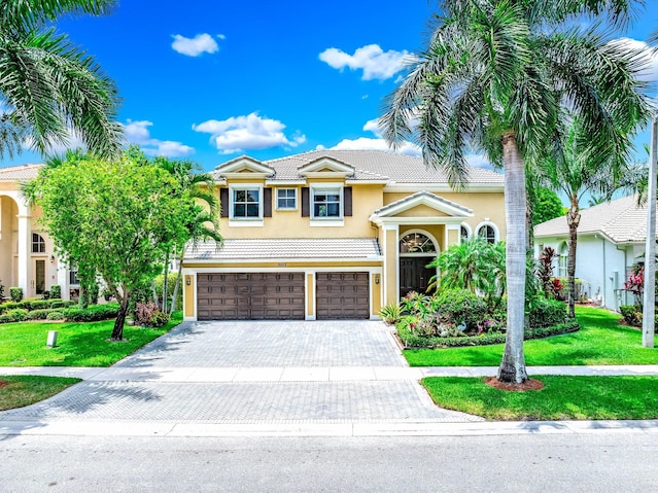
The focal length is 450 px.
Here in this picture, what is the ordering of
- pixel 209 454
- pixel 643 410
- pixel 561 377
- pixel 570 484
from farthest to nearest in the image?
pixel 561 377, pixel 643 410, pixel 209 454, pixel 570 484

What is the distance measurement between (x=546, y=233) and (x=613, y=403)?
2243 centimetres

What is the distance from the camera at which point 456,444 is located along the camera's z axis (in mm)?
7749

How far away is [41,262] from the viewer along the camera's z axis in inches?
1055

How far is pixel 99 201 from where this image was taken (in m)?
15.0

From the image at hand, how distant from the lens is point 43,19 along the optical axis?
10.9 meters

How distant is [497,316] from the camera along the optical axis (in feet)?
54.0

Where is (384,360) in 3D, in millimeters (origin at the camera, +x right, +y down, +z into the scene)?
(1686, 3466, 13518)

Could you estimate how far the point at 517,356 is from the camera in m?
10.4

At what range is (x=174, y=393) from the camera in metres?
10.6

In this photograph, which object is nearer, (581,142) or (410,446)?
(410,446)

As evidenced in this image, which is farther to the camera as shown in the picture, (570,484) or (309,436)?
(309,436)

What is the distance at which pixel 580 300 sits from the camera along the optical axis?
81.5 ft

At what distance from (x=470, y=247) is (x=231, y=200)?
11617 mm

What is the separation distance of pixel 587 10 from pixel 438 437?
10.2 metres

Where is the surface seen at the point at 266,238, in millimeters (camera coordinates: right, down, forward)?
(-3106, -408, 22028)

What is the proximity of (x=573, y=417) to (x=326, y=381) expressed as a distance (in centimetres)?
559

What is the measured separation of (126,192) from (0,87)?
17.7 feet

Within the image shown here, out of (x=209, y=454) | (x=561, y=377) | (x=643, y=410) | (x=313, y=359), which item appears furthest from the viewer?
(x=313, y=359)

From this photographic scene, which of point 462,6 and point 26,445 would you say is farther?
point 462,6

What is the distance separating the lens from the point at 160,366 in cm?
1312

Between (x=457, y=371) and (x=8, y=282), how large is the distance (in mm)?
26719

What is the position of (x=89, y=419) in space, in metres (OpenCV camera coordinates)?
(-4.82, 3.48, 8.96)
